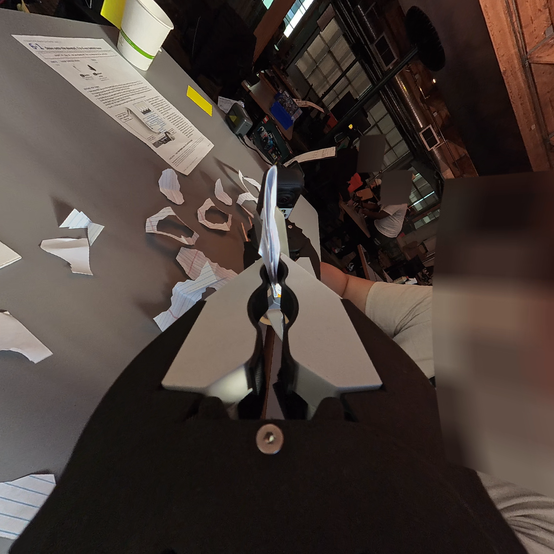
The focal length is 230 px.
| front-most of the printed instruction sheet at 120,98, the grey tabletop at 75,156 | The grey tabletop. |
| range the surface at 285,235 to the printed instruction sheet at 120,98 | 49 cm. |
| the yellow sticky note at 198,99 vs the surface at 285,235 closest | The surface at 285,235. |
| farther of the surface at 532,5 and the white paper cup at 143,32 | The surface at 532,5. |
